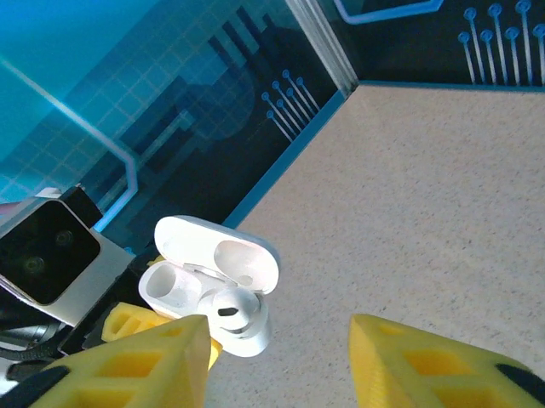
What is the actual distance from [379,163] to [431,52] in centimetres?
23.3

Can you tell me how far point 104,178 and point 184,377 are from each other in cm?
66.9

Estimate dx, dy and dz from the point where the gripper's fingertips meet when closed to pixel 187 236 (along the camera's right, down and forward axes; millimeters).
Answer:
(-38, -22, 47)

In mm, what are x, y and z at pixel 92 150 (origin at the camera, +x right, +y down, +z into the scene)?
(-343, -107, 626)

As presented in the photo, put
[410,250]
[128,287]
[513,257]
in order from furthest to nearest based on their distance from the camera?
[410,250] → [513,257] → [128,287]

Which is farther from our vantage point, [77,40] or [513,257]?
[77,40]

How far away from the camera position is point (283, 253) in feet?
2.037

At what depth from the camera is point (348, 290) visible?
0.496m

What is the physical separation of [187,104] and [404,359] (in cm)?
69.9

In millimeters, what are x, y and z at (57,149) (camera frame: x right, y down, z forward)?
(-391, -106, 597)

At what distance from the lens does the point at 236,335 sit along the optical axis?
125 millimetres

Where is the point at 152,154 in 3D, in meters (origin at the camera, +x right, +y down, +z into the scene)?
(-0.250, -0.109, 0.683)

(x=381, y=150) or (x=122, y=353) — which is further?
(x=381, y=150)

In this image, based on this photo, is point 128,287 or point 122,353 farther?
point 128,287

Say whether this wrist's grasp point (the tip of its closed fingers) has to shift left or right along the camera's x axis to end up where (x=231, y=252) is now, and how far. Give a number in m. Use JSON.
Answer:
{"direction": "left", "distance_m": 0.019}

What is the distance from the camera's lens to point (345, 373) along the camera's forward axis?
16.83 inches

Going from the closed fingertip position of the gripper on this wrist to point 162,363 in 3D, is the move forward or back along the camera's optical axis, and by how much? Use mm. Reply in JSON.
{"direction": "back", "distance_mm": 29}

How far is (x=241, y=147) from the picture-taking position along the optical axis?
30.71 inches

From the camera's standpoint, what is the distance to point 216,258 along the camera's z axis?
0.446 feet

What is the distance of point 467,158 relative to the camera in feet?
1.671

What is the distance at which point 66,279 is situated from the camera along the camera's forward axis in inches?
6.68

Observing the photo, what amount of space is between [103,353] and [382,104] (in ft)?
2.433

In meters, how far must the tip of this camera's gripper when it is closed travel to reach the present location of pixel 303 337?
0.433

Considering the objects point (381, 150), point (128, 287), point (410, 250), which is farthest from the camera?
point (381, 150)

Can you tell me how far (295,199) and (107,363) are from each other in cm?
63.5

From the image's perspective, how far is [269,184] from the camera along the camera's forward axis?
0.789 m

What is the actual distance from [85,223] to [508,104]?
2.003ft
